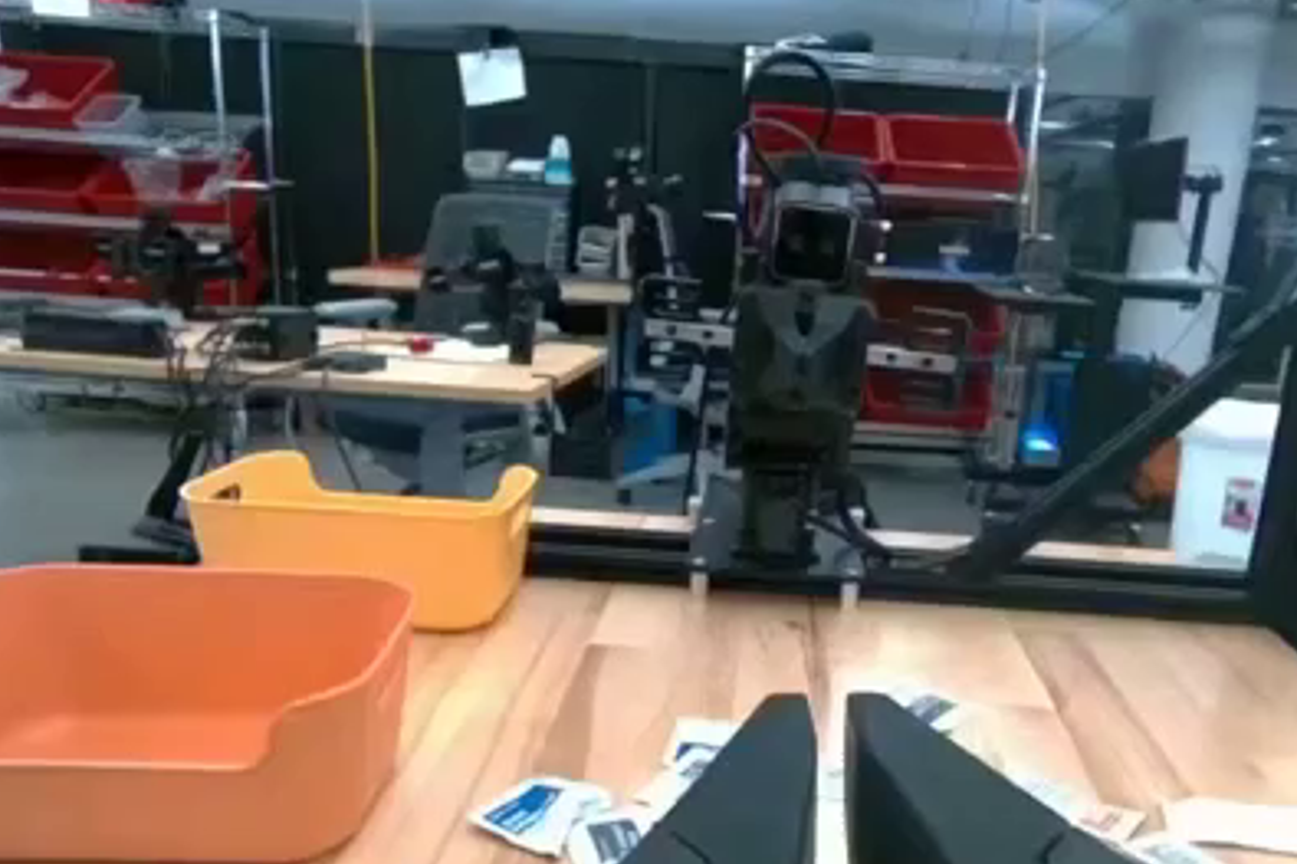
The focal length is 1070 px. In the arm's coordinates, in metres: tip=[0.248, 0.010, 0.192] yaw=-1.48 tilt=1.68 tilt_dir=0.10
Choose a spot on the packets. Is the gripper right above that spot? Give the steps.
Packets: pixel (549, 816)
Where the gripper would land: below the image
Error right in the image ~ -0.082 m
Error up in the image ~ 0.323 m
Image right, in the arm's axes = (cos(yaw), sin(yaw)) = (cos(-1.48), sin(-1.48)) = (0.091, -0.996)
Image up, in the arm's axes = (-sin(yaw), cos(yaw)) = (0.996, 0.091)
Move = error right * image right + error up * image up = -0.082 * (0.091, -0.996) + 0.323 * (0.996, 0.091) = (0.314, 0.111) m
Goal = tip + move = (0.248, 0.010) + (0.314, 0.111) = (0.562, 0.121) m
Length of the move = sqrt(0.314**2 + 0.111**2) = 0.333 m
Lined up (within 0.02 m)? 0.333 >= 0.02, so no
